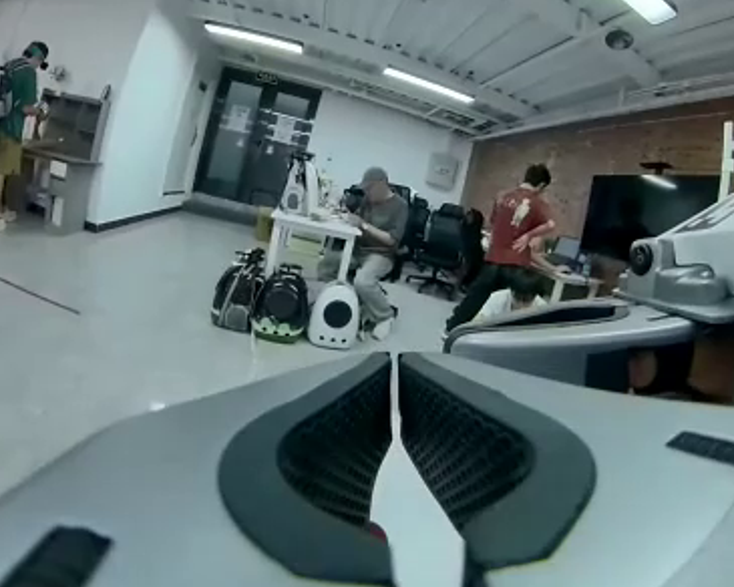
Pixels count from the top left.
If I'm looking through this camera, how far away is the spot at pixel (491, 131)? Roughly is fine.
4.0 meters
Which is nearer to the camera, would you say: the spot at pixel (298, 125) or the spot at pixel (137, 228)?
the spot at pixel (137, 228)
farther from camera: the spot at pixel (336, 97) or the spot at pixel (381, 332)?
the spot at pixel (336, 97)
